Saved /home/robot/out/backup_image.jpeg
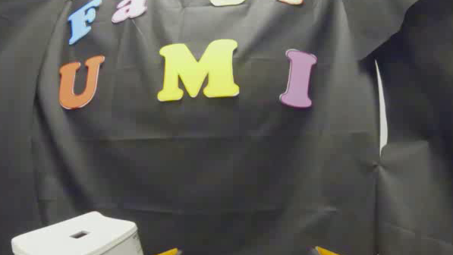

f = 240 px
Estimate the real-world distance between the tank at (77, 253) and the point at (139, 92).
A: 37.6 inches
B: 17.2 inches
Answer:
A: 37.6 inches
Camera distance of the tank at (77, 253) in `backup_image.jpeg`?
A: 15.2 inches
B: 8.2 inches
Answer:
A: 15.2 inches
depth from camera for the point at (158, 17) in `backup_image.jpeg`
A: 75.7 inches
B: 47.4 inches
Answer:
B: 47.4 inches
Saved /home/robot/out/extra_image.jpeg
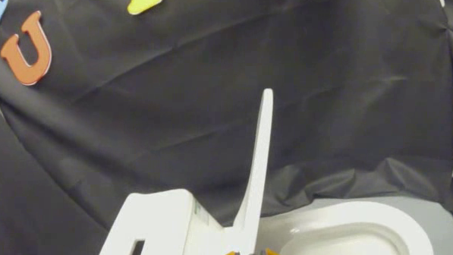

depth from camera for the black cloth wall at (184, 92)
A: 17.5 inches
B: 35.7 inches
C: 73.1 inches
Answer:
B: 35.7 inches
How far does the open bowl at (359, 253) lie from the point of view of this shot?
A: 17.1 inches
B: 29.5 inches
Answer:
A: 17.1 inches
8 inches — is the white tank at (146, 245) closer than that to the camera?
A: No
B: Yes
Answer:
A: No
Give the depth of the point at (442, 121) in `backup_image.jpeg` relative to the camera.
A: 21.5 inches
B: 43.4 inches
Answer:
A: 21.5 inches
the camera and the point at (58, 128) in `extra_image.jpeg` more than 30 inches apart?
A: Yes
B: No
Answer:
A: Yes
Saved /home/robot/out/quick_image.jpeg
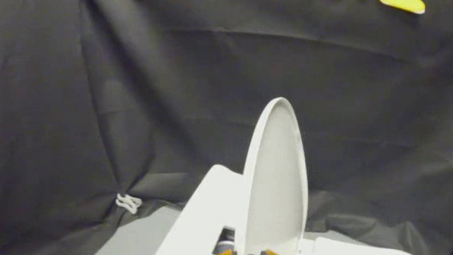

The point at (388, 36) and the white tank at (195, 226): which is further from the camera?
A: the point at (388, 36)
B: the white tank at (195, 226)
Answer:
A: the point at (388, 36)
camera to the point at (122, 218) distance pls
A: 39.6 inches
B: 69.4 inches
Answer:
A: 39.6 inches
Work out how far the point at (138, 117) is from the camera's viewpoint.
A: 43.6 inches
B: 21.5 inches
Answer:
A: 43.6 inches
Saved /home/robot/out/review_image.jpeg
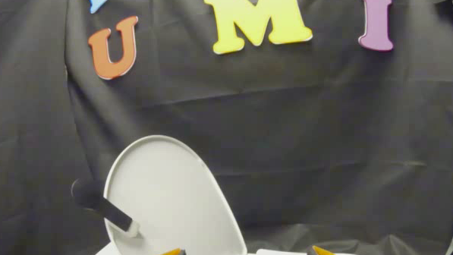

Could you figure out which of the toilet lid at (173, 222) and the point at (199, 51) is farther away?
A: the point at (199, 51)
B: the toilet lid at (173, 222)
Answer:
A: the point at (199, 51)
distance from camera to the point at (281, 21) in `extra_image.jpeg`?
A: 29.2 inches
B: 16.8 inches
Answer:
A: 29.2 inches
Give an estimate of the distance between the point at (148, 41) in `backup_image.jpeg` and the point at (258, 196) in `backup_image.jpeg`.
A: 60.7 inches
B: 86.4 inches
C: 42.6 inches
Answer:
C: 42.6 inches
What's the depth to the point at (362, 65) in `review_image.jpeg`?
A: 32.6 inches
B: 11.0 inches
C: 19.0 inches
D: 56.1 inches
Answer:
A: 32.6 inches
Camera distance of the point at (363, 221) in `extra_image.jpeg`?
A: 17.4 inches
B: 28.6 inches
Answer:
A: 17.4 inches
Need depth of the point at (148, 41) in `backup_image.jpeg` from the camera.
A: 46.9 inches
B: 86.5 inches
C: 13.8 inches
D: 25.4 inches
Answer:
A: 46.9 inches
